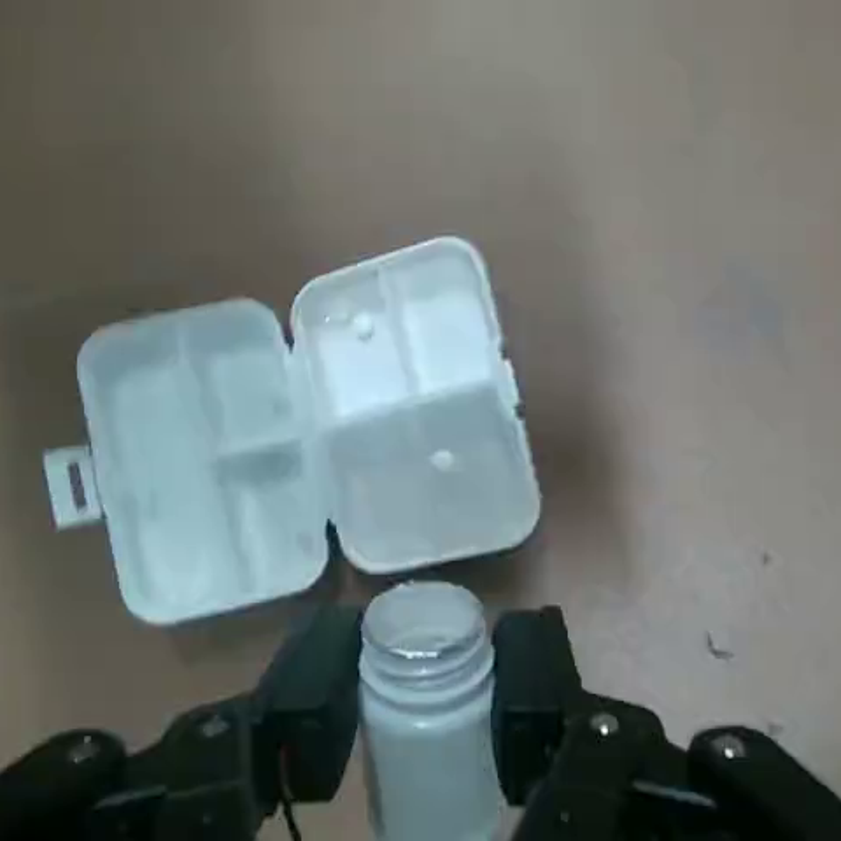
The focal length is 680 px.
Measure the width of the medicine box @ (419, 440) from the image.
1) 0.205 meters 2) 0.105 meters
2) 0.105 meters
Which is closer to where the photo was taken from, the uncapped medicine bottle @ (421, 703) or the medicine box @ (419, 440)?
1) the medicine box 2) the uncapped medicine bottle
2) the uncapped medicine bottle
Estimate, in the real 3D scene, the distance from the medicine box @ (419, 440) to the uncapped medicine bottle @ (421, 703).
1) 0.027 meters 2) 0.059 meters 3) 0.271 meters 4) 0.126 meters
4) 0.126 meters
